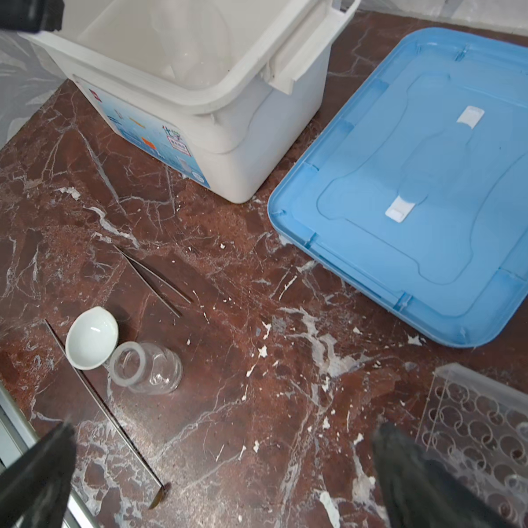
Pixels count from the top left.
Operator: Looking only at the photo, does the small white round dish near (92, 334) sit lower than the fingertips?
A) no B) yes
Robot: A
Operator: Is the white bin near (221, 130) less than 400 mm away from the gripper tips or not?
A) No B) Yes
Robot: B
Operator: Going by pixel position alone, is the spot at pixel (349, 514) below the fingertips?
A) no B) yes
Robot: B
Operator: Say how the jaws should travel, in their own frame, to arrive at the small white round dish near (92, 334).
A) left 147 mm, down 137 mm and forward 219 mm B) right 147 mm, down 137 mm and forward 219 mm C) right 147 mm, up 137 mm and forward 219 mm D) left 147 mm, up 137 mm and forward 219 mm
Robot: A
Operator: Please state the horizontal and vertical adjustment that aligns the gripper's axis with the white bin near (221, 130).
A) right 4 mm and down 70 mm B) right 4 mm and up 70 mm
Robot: B
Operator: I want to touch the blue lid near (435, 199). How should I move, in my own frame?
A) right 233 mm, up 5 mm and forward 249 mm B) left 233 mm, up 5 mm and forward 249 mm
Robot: A
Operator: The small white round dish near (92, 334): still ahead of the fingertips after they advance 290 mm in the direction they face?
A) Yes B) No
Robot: B
